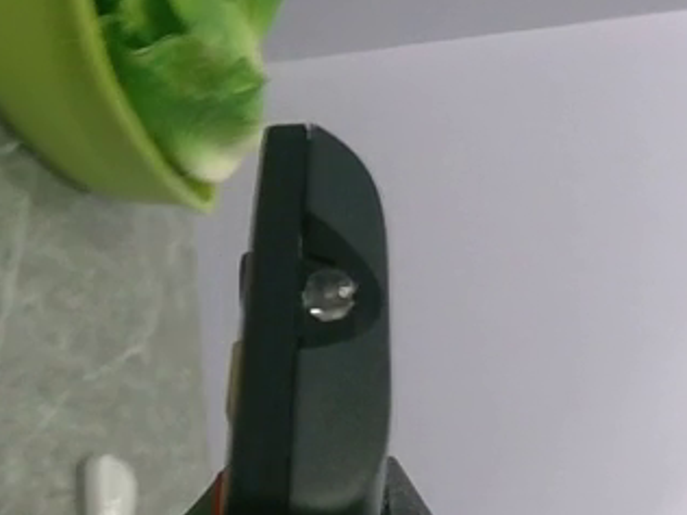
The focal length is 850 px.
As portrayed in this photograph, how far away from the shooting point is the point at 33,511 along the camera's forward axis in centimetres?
44.1

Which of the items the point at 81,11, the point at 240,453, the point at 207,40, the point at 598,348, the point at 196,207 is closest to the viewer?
the point at 240,453

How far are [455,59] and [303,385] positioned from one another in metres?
0.970

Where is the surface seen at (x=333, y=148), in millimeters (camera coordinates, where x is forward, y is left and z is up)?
(90, 1, 11)

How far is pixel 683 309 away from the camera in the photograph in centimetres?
88.5

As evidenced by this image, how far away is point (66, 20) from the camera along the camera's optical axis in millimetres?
414

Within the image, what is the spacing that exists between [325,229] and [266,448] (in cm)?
2.4

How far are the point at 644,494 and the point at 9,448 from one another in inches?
25.04

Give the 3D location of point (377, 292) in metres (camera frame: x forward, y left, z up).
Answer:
(0.082, -0.003, -0.003)

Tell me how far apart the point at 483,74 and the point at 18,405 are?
701mm

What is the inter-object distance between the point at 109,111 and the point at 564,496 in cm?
60.3

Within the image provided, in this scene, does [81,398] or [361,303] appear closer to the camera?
[361,303]

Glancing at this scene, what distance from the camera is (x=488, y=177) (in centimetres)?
95.3

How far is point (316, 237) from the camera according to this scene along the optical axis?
84 millimetres

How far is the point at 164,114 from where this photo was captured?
46.3 cm

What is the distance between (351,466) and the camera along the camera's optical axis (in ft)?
0.230

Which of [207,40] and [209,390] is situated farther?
[209,390]

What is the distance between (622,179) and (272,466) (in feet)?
3.045

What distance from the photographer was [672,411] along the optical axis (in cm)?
85.2

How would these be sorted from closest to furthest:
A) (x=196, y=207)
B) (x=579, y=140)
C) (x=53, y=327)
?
(x=53, y=327) → (x=196, y=207) → (x=579, y=140)

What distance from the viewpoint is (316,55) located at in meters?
1.025

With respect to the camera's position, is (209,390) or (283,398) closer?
(283,398)

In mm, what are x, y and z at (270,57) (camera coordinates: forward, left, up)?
(1022, 84, 229)
